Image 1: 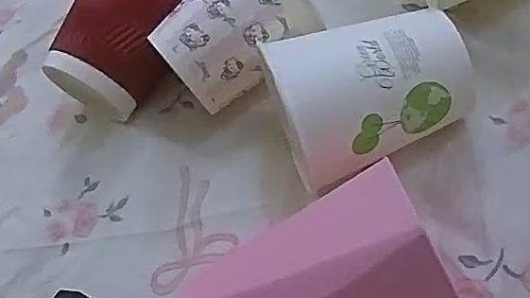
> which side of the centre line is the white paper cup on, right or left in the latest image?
right
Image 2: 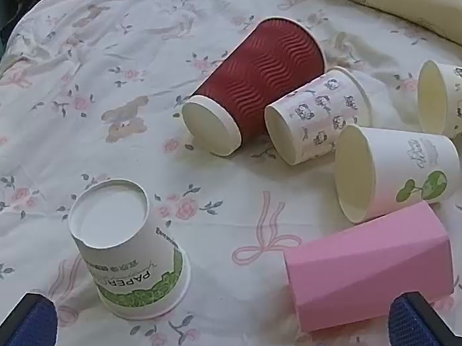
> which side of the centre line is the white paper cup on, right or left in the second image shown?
left
